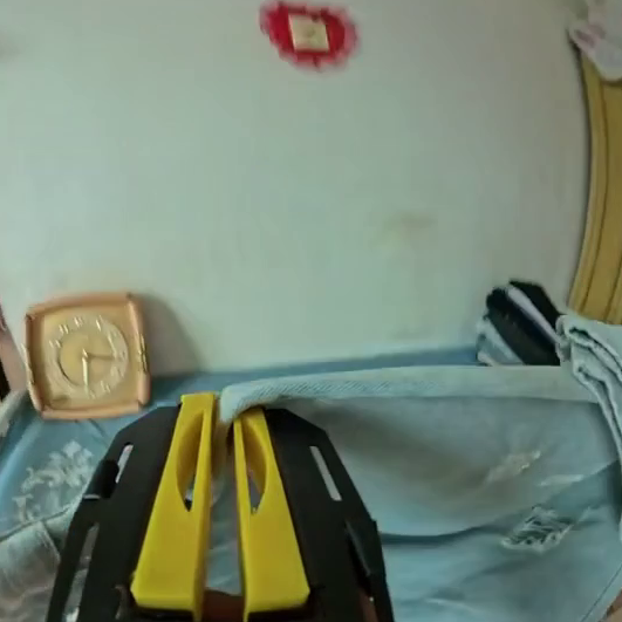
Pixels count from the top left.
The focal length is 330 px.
[request] What distance is the square clock at (88, 356) from the camera at? Answer in a sentence.
[reply] The square clock at (88, 356) lies at roughly 959mm from the camera.
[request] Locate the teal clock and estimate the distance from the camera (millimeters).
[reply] No teal clock in view, so I can't say.
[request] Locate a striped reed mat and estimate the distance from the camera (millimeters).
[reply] The camera can't see the striped reed mat from here.
[request] What is the true 3D distance from the surface at (115, 294) to the surface at (12, 247)? Answer in a sentence.
[reply] The straight-line distance between the surface at (115, 294) and the surface at (12, 247) is 438mm.
